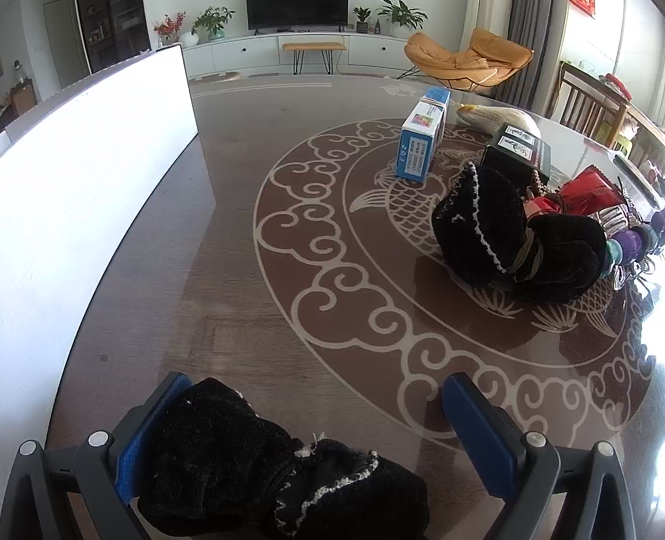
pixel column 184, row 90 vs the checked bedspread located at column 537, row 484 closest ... no checked bedspread visible
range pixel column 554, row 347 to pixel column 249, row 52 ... 111.1 inches
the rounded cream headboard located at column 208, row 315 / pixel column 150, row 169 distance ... no rounded cream headboard visible
